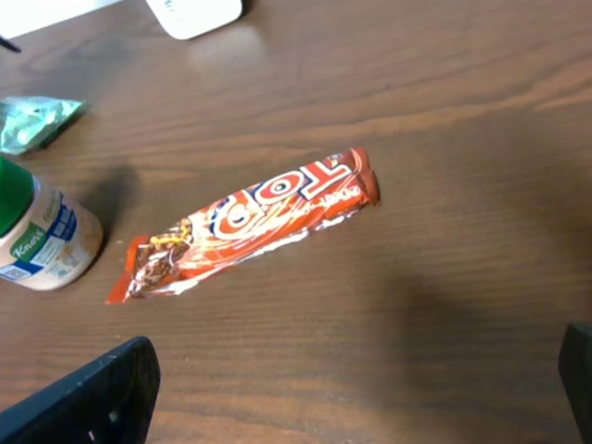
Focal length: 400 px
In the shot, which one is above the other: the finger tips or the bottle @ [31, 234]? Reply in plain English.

In the shot, the bottle @ [31, 234] is above the finger tips.

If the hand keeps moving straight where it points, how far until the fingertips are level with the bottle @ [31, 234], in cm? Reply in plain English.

Moving straight along its axis, the tool tip reaches the level of the bottle @ [31, 234] after 14.4 cm.

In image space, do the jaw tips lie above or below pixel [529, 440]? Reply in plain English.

The jaw tips appear above pixel [529, 440] in the photo.

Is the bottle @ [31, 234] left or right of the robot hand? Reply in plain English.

For alignment with the bottle @ [31, 234], the direction of travel is left.

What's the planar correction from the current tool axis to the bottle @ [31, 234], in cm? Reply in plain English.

To center the bottle @ [31, 234] on the tool axis, the gripper moves 19.7 cm to the left and 3.8 cm down.

